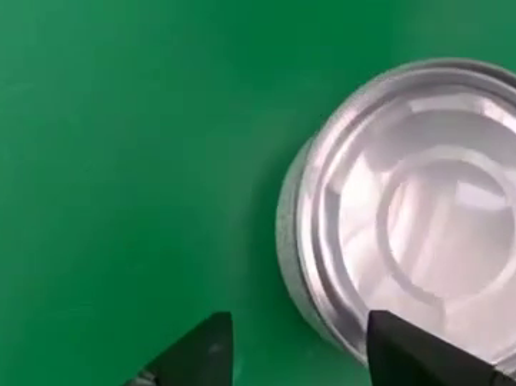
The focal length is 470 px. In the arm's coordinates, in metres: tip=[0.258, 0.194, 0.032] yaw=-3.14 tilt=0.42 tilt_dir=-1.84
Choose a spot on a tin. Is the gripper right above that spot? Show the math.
Tin: pixel (450, 215)
Where the gripper would land: (274, 323)
Gap right in the picture ≈ 0.044 m
Gap up in the picture ≈ 0.031 m
Picture right, in the arm's axes = (cos(yaw), sin(yaw)) = (cos(-3.14), sin(-3.14)) = (-1.000, -0.002)
Picture up, in the arm's axes = (-sin(yaw), cos(yaw)) = (0.002, -1.000)
Move = gap right × picture right + gap up × picture up = 0.044 × (-1.000, -0.002) + 0.031 × (0.002, -1.000) = (-0.044, -0.031) m
Goal = tip + move = (0.258, 0.194) + (-0.044, -0.031) = (0.214, 0.163) m
Length of the move = √((-0.044)² + (-0.031)²) = 0.054 m
Lined up (within 0.02 m)? 0.054 ≥ 0.02, so no
